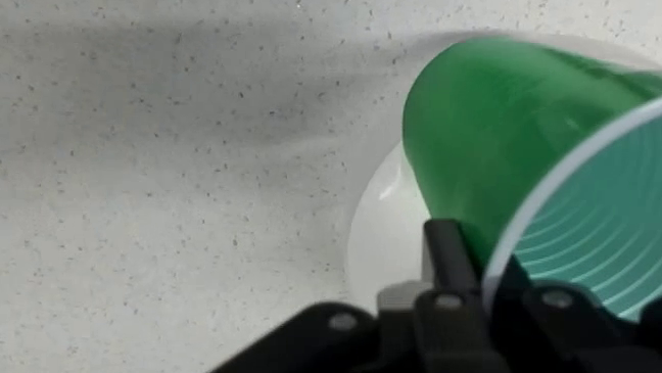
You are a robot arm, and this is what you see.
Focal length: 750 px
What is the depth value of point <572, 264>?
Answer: 8.9 inches
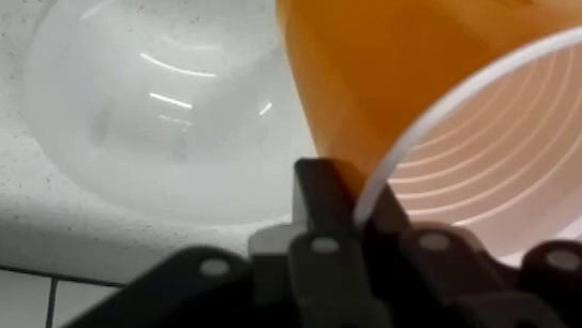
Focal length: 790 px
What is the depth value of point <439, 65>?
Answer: 6.0 inches
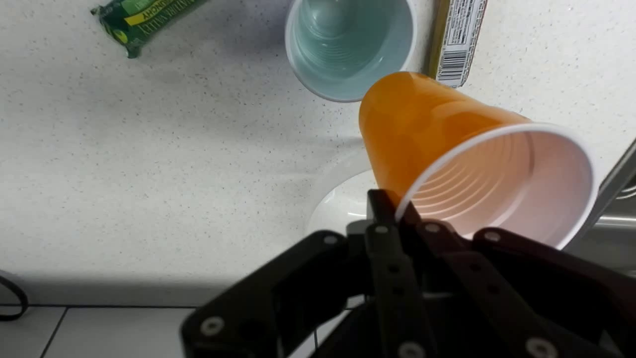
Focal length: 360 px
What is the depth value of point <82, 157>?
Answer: 17.3 inches
